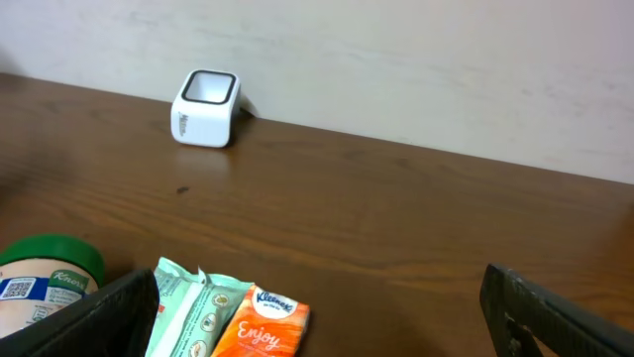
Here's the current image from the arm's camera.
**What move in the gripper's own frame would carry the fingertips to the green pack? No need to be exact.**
The green pack is 8 cm left, 11 cm down and 11 cm forward.

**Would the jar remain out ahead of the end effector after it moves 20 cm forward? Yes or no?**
No.

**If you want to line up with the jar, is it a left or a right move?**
left

